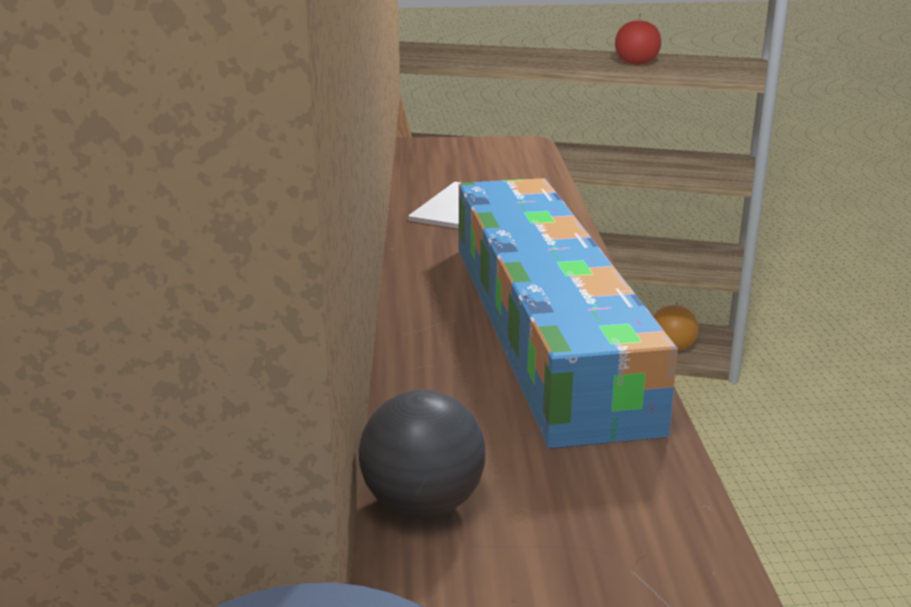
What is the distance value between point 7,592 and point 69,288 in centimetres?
9.1

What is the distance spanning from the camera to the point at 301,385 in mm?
247

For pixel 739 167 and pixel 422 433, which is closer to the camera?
pixel 422 433

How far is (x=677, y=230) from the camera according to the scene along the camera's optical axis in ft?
7.430

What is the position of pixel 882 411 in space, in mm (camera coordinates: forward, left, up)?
(1584, -645, -163)

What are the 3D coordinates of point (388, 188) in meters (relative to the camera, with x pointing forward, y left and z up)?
(0.594, 0.038, 0.065)

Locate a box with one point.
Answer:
(565, 318)

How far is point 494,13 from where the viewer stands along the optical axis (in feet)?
15.415

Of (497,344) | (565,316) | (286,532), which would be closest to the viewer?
(286,532)

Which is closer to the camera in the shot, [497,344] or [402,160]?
[497,344]

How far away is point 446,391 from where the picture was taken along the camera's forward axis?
404mm

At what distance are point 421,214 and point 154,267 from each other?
0.345 metres

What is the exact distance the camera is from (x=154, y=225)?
0.229 meters

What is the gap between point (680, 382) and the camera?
1663 millimetres

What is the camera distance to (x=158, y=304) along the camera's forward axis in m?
0.237

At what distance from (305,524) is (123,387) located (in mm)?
57

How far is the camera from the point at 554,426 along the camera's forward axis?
1.190ft

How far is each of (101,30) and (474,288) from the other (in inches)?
11.59
